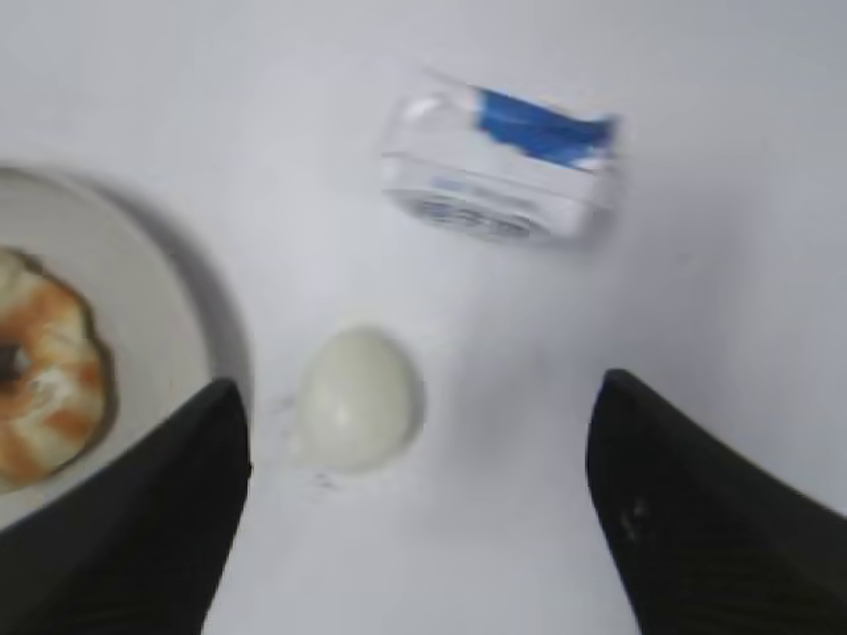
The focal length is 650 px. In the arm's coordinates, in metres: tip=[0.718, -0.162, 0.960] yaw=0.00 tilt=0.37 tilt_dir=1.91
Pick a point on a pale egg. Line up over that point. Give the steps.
Pale egg: pixel (356, 397)
Spot straight below the gripper: (461, 322)
Gap right in the image ≈ -0.039 m
Gap up in the image ≈ -0.026 m
Image right, in the arm's axes = (cos(yaw), sin(yaw)) = (cos(0.00), sin(0.00)) = (1.000, 0.000)
Image up, in the arm's axes = (-sin(yaw), cos(yaw)) = (0.000, 1.000)
Move = gap right × image right + gap up × image up = -0.039 × (1.000, 0.000) + (-0.026) × (0.000, 1.000) = (-0.039, -0.026) m
Target = tip + move = (0.718, -0.162) + (-0.039, -0.026) = (0.679, -0.188) m
Distance to move = √((-0.039)² + (-0.026)²) = 0.047 m
Lined up to begin with (within 0.02 m)? 0.047 ≥ 0.02, so no
